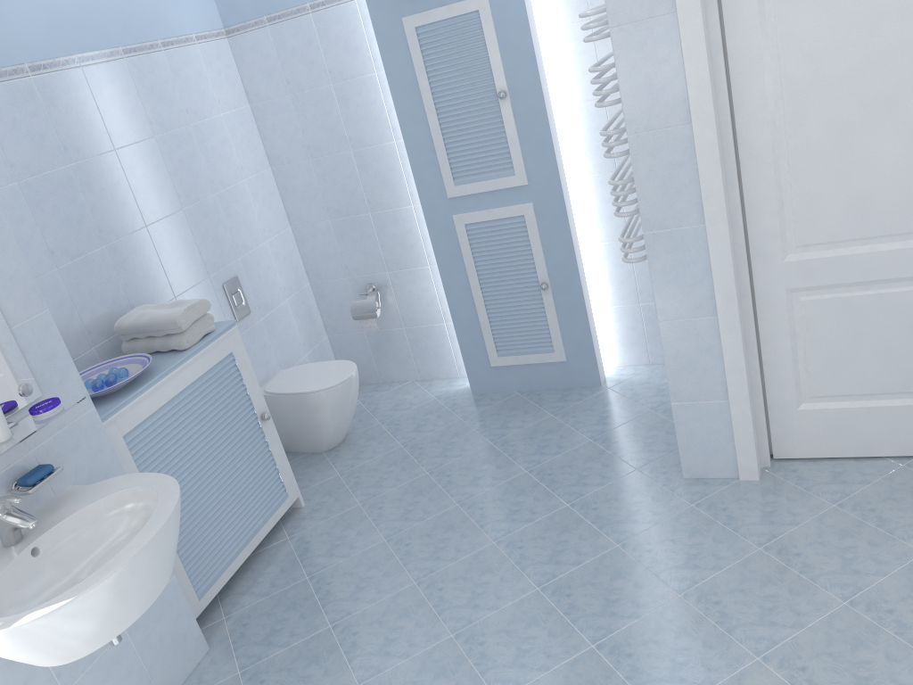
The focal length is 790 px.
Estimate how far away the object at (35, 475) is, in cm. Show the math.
Edge pixels: (18, 487), (51, 464)
Physical size ≈ 11.1 cm
Apparent size = sqrt((51 - 18)^2 + (487 - 464)^2) = 40 px
Distance = focal length * physical size / apparent size = 790 * 11.1 / 40 = 219.2 cm
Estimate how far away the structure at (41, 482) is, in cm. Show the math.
Edge pixels: (11, 489), (62, 470)
Physical size ≈ 15.4 cm
Apparent size = sqrt((62 - 11)^2 + (489 - 470)^2) = 54 px
Distance = focal length * physical size / apparent size = 790 * 15.4 / 54 = 225.3 cm
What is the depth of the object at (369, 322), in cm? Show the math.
Edge pixels: (360, 323), (380, 309)
Physical size ≈ 13.4 cm
Apparent size = sqrt((380 - 360)^2 + (323 - 309)^2) = 24 px
Distance = focal length * physical size / apparent size = 790 * 13.4 / 24 = 441.1 cm
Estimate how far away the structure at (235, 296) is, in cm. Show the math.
Edge pixels: (229, 280), (244, 317)
Physical size ≈ 20.0 cm
Apparent size = sqrt((244 - 229)^2 + (317 - 280)^2) = 40 px
Distance = focal length * physical size / apparent size = 790 * 20.0 / 40 = 395.0 cm
